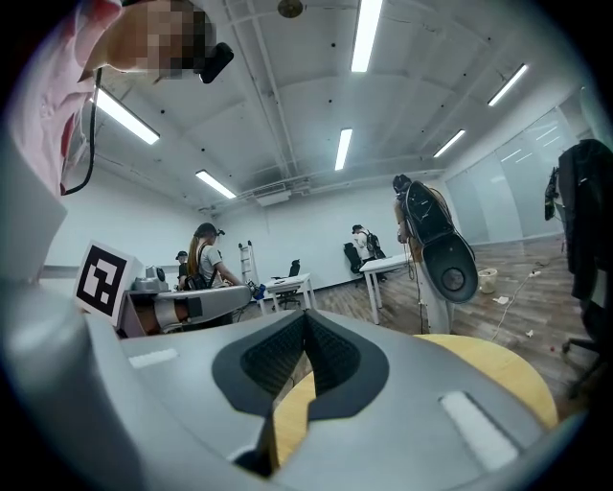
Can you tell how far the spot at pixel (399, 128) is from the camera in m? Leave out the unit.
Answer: 2.71
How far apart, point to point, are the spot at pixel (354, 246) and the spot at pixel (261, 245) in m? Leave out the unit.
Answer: 2.65
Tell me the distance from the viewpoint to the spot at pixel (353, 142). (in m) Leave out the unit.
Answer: 3.14
